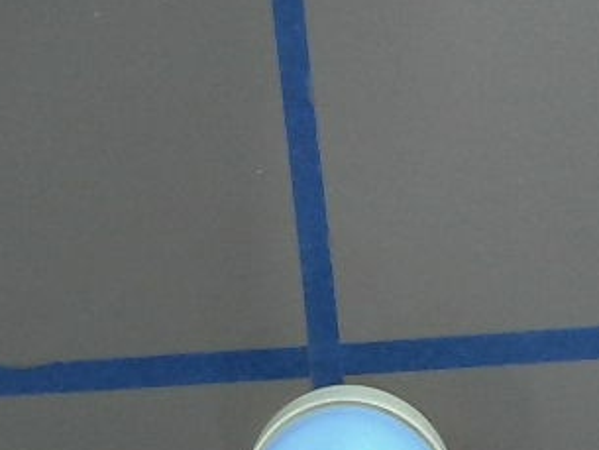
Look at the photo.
Prompt: Please tell me the depth of the spot at x=122, y=26 as seen from the camera. Measure in inches.
Response: 11.2 inches.

Prompt: How far does the spot at x=114, y=374 sit from the spot at x=197, y=228? Measure in inches.
Response: 2.1 inches.

Prompt: What's the straight distance from the spot at x=523, y=262 over to the spot at x=122, y=26? Measure in inches.
Response: 5.7 inches.

Prompt: depth of the spot at x=114, y=374
Measure in inches.
Response: 11.5 inches.

Prompt: Report the depth value at the spot at x=468, y=75. Measure in inches.
Response: 10.8 inches.

